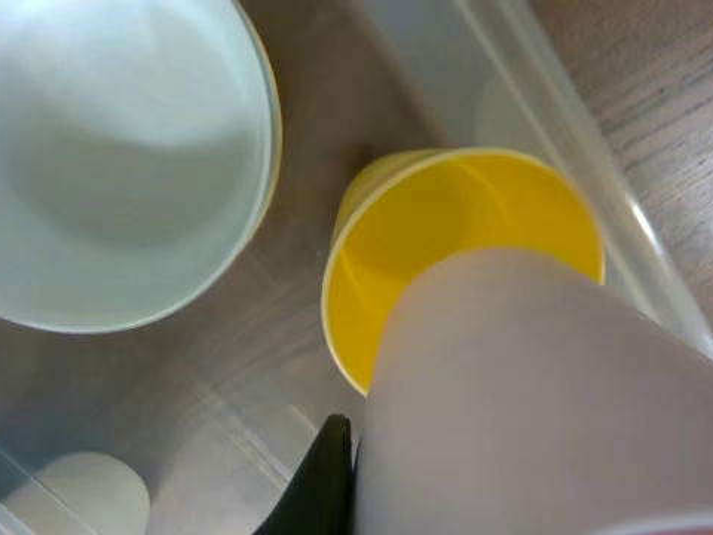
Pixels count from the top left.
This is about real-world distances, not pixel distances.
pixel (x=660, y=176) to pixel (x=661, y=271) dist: 4.4 cm
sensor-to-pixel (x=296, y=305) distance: 22.2 cm
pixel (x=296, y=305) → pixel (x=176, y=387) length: 7.3 cm
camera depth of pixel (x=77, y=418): 23.8 cm
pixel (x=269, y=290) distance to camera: 22.0 cm
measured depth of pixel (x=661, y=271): 21.9 cm
